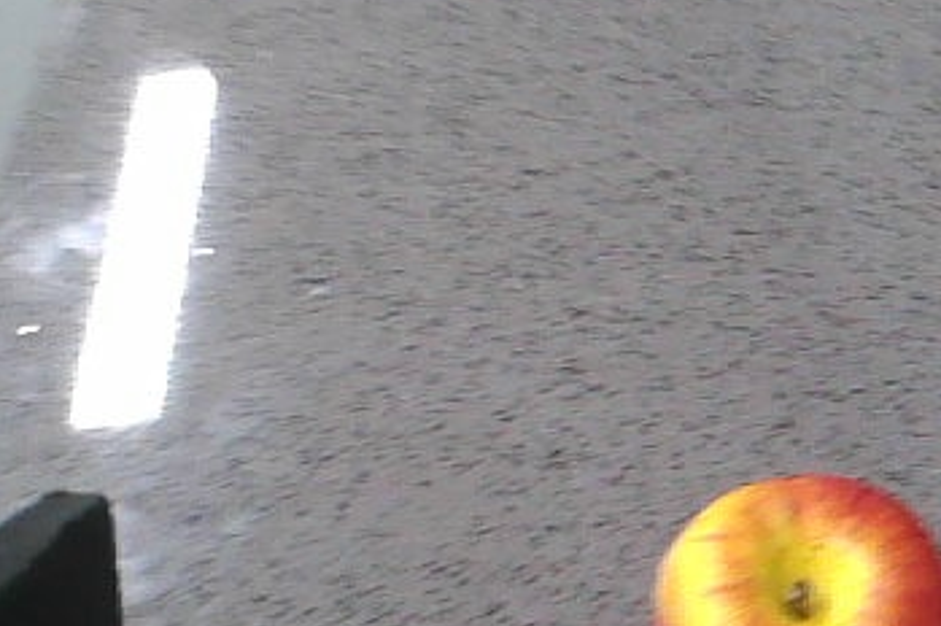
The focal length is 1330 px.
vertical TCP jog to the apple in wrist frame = Down: 0.104 metres
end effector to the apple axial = 0.138 metres
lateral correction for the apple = Right
